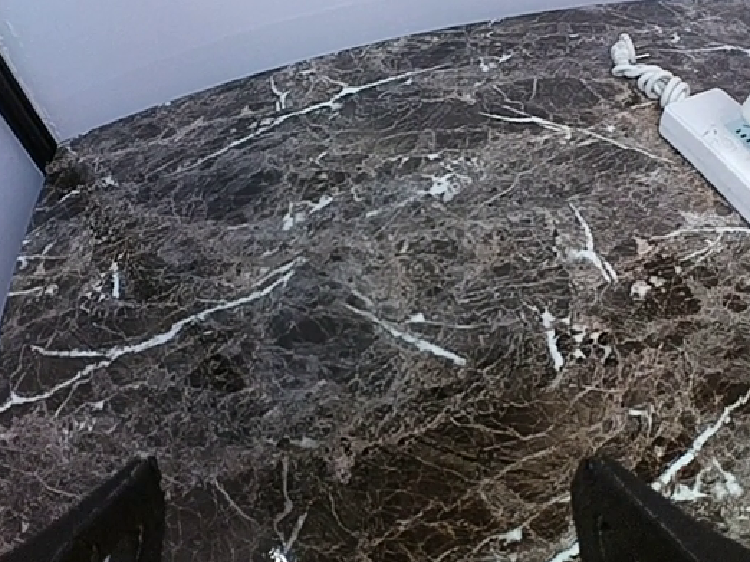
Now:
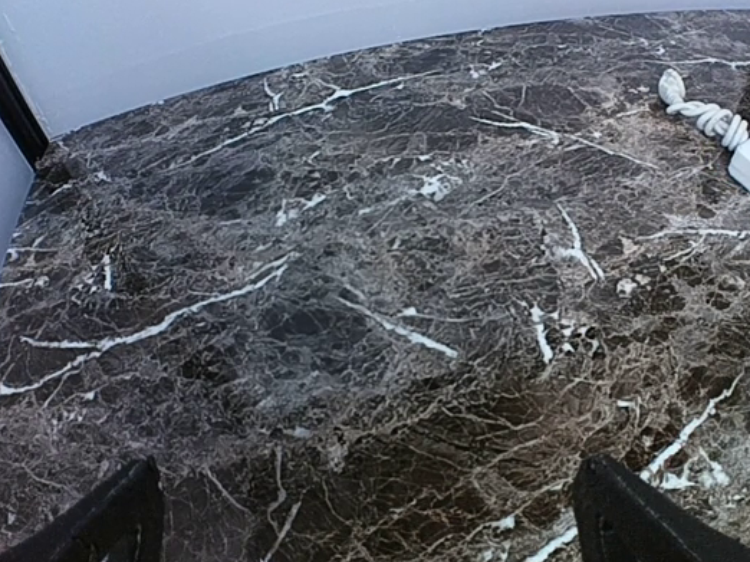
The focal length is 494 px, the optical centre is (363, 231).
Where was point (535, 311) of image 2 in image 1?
[546, 316]
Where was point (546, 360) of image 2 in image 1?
[557, 367]
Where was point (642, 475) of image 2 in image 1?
[654, 486]
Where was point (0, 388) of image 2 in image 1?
[12, 398]
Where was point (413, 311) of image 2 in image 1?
[421, 317]
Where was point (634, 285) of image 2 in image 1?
[648, 287]
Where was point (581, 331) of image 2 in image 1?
[593, 337]
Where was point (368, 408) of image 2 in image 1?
[375, 418]
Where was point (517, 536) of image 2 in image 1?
[524, 549]
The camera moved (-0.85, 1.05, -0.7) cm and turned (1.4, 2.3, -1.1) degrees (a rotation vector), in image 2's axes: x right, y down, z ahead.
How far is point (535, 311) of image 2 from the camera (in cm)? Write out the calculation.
In image 1: (546, 316)
Lens distortion: too large to triangulate
Depth: about 29.0 cm
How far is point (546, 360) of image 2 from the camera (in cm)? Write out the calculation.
In image 1: (557, 367)
Lens distortion: too large to triangulate
Depth: about 26.7 cm
